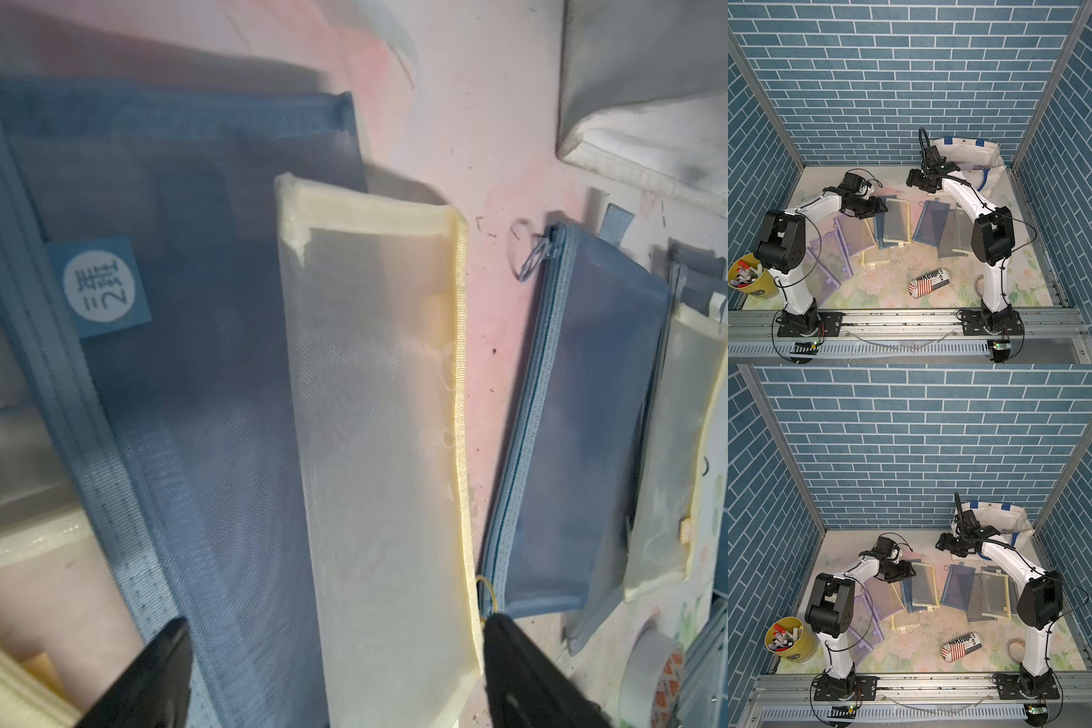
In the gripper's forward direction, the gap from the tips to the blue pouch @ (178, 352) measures five centimetres.
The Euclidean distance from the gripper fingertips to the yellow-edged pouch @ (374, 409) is nine centimetres.
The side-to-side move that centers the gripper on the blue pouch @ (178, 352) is five centimetres to the left.
